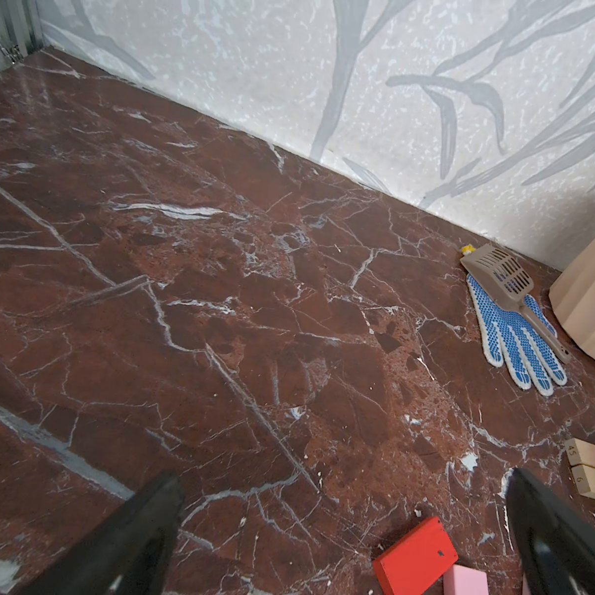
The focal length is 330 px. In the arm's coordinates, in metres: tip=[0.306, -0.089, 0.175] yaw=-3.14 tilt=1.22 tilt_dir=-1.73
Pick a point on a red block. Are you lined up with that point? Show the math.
Red block: at (415, 556)
Where the gripper would land if lowered vertically: (233, 556)
Gap right in the image ≈ 0.123 m
Gap up in the image ≈ 0.003 m
Image right, in the arm's axes = (cos(yaw), sin(yaw)) = (cos(-3.14), sin(-3.14)) = (-1.000, -0.002)
Image up, in the arm's axes = (-sin(yaw), cos(yaw)) = (0.002, -1.000)
Move = gap right × image right + gap up × image up = 0.123 × (-1.000, -0.002) + 0.003 × (0.002, -1.000) = (-0.123, -0.003) m
Target = tip + move = (0.306, -0.089) + (-0.123, -0.003) = (0.183, -0.092) m
Distance to move = √((-0.123)² + (-0.003)²) = 0.123 m
Lined up (within 0.02 m)? 0.123 ≥ 0.02, so no
